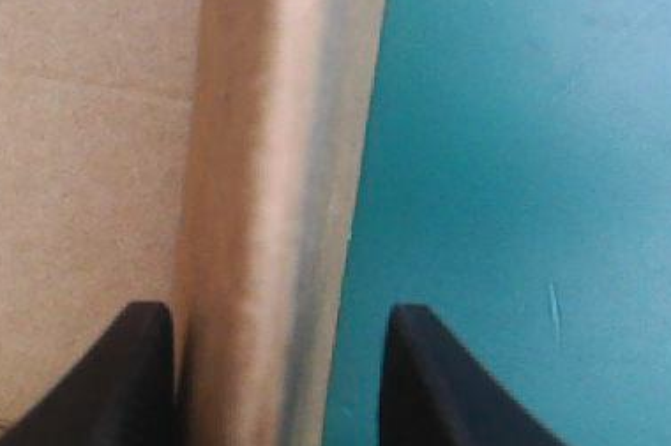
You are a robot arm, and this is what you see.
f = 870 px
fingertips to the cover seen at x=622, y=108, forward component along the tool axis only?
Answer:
0.048 metres
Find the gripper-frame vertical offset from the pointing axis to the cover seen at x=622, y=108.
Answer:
up: 0.022 metres
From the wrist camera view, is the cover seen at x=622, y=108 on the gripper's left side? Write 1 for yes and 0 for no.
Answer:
0
